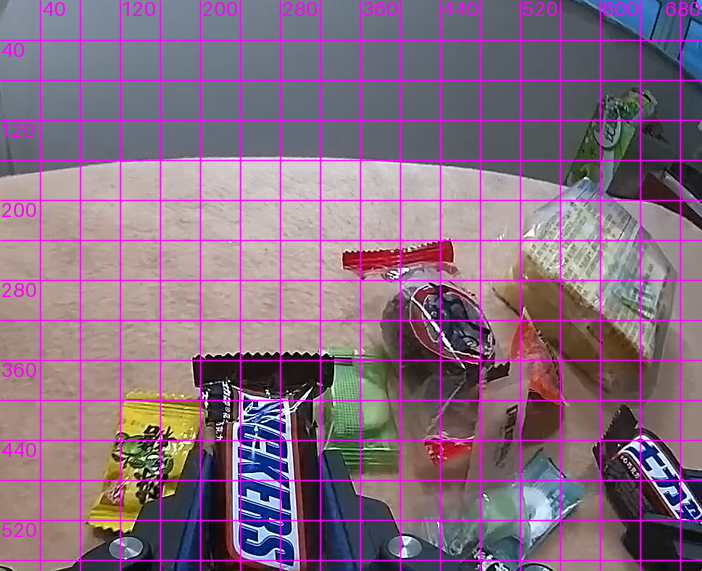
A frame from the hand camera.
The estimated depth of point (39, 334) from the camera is 13.5cm.
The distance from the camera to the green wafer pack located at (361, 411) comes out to 14.0cm.
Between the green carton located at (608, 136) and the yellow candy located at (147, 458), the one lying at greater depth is the green carton.
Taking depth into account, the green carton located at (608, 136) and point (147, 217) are 91.5cm apart.
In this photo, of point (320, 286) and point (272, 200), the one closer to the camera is point (320, 286).
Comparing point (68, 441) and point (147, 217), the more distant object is point (147, 217).
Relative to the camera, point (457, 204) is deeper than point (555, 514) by 13.4cm.
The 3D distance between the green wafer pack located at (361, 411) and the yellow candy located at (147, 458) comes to 6.8cm.
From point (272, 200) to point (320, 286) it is 6.4cm.
